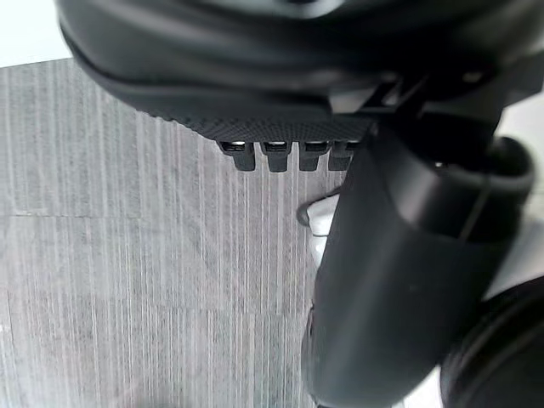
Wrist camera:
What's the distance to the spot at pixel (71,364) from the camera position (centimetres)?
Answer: 74.0cm
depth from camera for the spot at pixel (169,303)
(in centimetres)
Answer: 67.5cm
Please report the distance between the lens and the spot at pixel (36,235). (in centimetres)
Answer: 70.8cm
